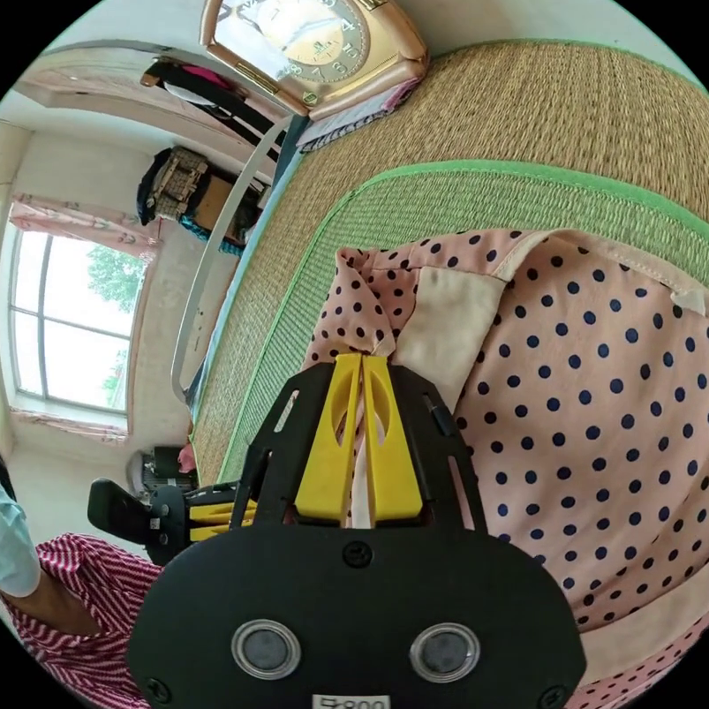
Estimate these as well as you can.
lens-to-point at [239, 185] distance - 50.8 centimetres
the point at [260, 262] or the point at [286, 331] in front - The point at [286, 331]
more remote of the point at [364, 182] and the point at [204, 343] - The point at [204, 343]
Euclidean the point at [194, 206]–the point at [255, 192] - 45.7 centimetres
the point at [194, 206] depth from viewpoint - 137.9 centimetres
